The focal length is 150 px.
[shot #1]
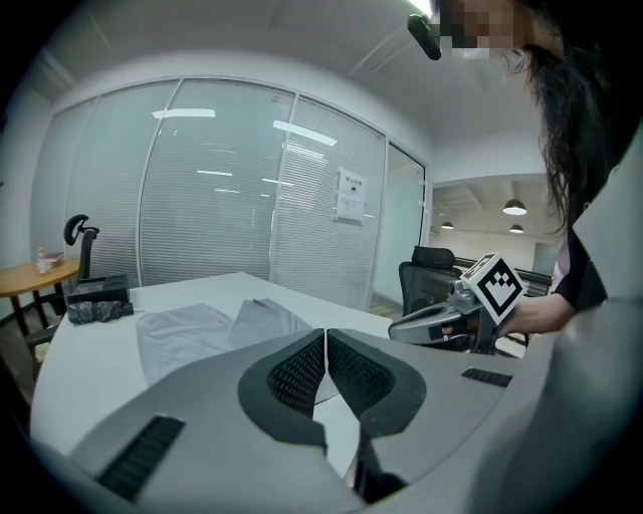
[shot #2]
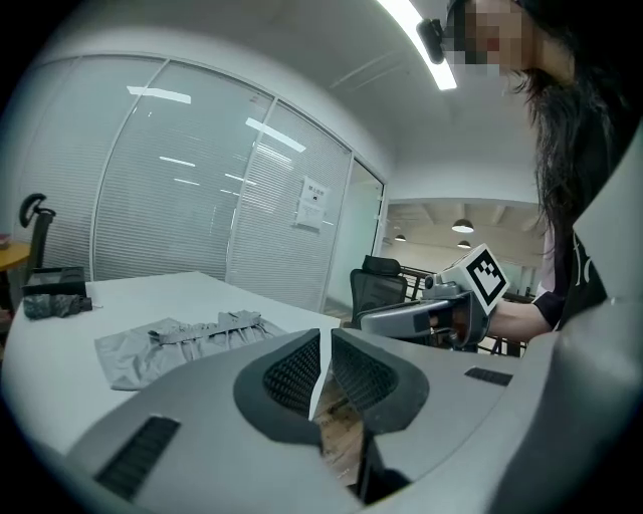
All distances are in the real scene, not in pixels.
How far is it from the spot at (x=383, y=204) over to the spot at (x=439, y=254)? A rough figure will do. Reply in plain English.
Straight-line distance, the spot at (x=383, y=204) to the spot at (x=439, y=254): 2409 millimeters.
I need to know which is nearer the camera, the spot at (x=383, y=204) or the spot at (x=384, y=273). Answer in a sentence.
The spot at (x=383, y=204) and the spot at (x=384, y=273) differ in depth, and the closer of them is the spot at (x=384, y=273).
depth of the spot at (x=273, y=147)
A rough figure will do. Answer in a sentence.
The distance from the camera to the spot at (x=273, y=147) comes out to 1137 millimeters.
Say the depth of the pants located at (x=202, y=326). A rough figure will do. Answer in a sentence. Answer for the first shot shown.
The distance from the camera to the pants located at (x=202, y=326) comes out to 371 millimeters.
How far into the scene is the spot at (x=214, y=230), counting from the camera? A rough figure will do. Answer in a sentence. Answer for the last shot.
The spot at (x=214, y=230) sits 988 millimeters from the camera.
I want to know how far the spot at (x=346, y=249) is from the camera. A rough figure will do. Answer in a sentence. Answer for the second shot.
From the lens, the spot at (x=346, y=249) is about 2039 millimeters away.
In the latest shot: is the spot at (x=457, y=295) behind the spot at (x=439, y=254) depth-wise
no
